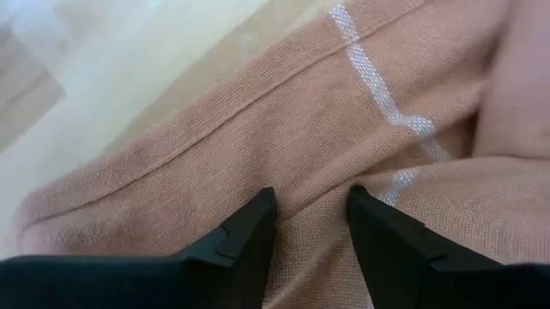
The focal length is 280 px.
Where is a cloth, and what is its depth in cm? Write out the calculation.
Location: (354, 108)
Edges: (18, 243), (513, 115)
Size in pixels = √((513 - 18)² + (243 - 115)²) = 511 px
True size ≈ 19.1 cm
Distance from the camera = focal length × true size / size in pixels = 280 × 19.1 / 511 = 10.5 cm
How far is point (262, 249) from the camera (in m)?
0.081
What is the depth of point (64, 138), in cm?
10.8
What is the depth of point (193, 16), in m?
0.107
